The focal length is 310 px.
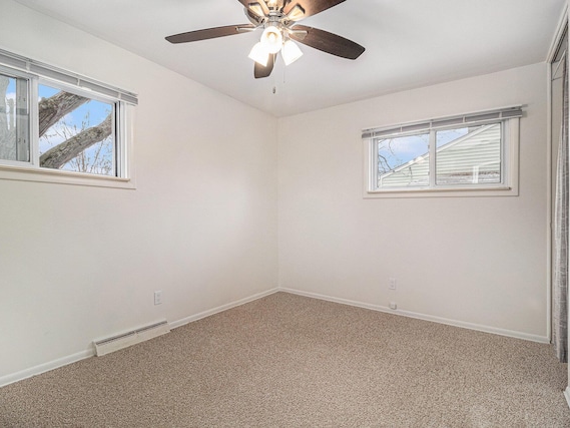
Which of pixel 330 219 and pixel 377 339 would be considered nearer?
pixel 377 339

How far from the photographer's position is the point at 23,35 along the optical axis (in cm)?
195

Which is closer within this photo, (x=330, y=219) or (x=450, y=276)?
(x=450, y=276)

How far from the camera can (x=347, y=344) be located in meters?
2.56

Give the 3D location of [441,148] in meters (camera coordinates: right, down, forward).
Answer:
(1.60, -0.67, 3.16)

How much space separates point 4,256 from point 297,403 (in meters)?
1.99

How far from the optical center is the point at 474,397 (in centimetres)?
183

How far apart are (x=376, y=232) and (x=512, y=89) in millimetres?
1791

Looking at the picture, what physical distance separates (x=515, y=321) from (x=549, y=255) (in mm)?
648

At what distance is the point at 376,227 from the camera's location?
3.46m

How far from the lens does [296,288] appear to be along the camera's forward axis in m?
4.10

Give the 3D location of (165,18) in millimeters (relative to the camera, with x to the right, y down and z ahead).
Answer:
(-809, -1324, 2065)

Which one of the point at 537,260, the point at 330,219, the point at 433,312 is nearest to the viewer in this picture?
the point at 537,260

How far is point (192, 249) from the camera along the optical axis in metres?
3.07

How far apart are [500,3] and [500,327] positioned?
8.43 ft

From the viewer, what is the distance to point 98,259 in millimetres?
2333

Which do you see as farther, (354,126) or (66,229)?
(354,126)

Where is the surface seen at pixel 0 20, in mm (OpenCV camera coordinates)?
(-1743, -1183, 1856)

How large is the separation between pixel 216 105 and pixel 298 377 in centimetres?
273

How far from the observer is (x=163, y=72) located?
2.77 m

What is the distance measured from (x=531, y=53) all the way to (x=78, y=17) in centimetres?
340

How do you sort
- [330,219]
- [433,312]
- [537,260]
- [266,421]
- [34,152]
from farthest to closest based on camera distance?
[330,219] > [433,312] > [537,260] > [34,152] > [266,421]

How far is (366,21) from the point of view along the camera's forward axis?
6.83 feet
